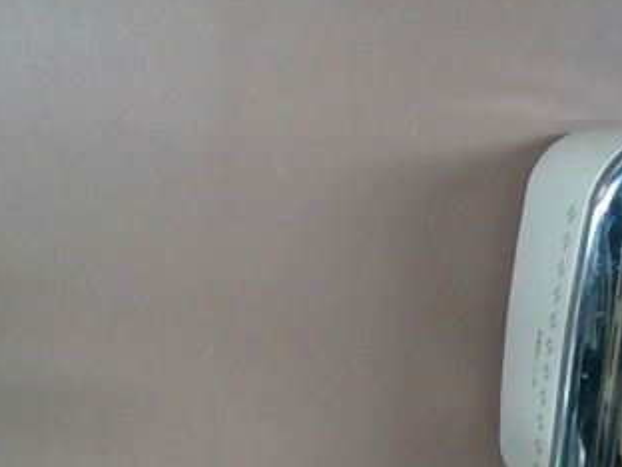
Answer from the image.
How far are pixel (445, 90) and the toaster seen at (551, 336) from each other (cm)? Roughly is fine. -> approximately 20 cm
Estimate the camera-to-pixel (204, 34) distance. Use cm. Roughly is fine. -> approximately 51 cm
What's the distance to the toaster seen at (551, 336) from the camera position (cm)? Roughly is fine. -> approximately 37 cm
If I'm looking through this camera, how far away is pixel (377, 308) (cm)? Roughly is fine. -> approximately 52 cm
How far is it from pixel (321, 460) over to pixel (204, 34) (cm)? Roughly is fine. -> approximately 30 cm
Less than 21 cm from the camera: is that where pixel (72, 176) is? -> no
